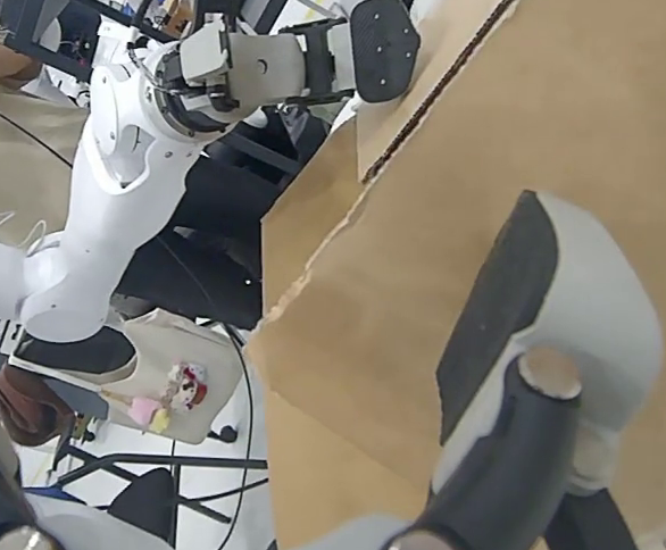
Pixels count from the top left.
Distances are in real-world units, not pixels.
Between pixel (231, 355) and pixel (491, 459), what's the distance?
1.325 m
Which is closer to where the photo was taken from, pixel (196, 394) or pixel (38, 14)?
pixel (38, 14)
does pixel (231, 355) sit further than 3.2 m away from the lens
Write 1 for yes and 0 for no.
0
Report the point-to-point distance between pixel (115, 502) and pixel (196, 394).
0.312 m
Depth reading at pixel (52, 197)?
0.862 m
What is the distance between the camera and pixel (491, 459)?
0.074 m
what is distance of pixel (568, 459) to the camera
0.077 m
